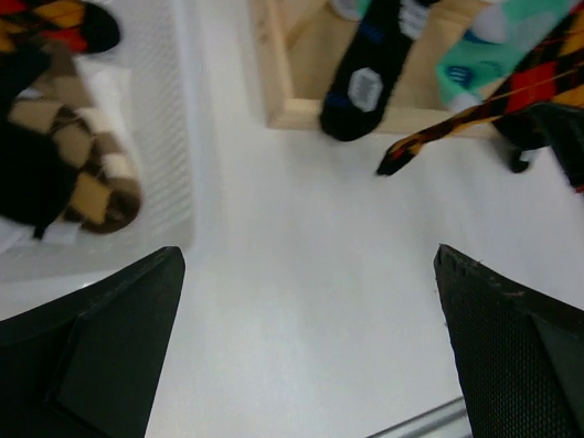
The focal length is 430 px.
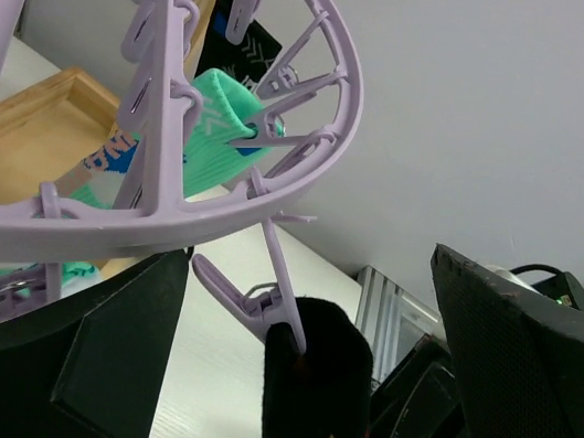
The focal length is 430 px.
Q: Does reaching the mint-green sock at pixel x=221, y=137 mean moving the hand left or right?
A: left
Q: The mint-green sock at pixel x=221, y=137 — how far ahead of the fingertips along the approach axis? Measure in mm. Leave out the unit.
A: 100
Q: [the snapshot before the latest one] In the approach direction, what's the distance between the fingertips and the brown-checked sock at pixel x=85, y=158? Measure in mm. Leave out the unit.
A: 200
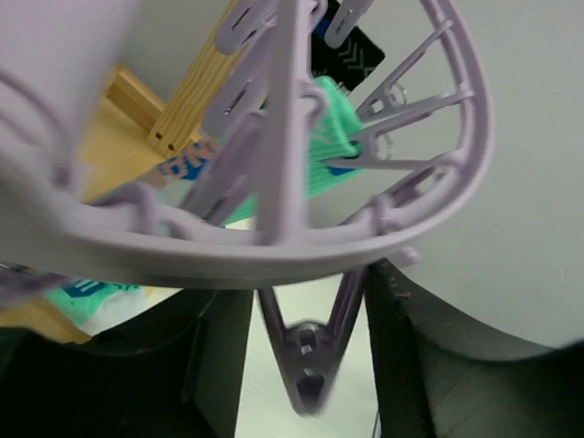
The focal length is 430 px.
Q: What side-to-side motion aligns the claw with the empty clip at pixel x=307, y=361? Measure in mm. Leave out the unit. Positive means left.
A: -1
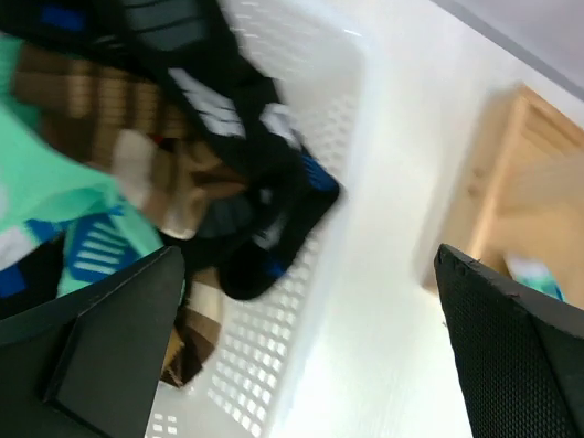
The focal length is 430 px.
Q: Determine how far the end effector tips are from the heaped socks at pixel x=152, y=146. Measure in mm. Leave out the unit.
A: 194
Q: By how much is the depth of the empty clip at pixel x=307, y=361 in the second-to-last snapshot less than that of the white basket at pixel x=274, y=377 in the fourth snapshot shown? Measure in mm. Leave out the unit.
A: 187
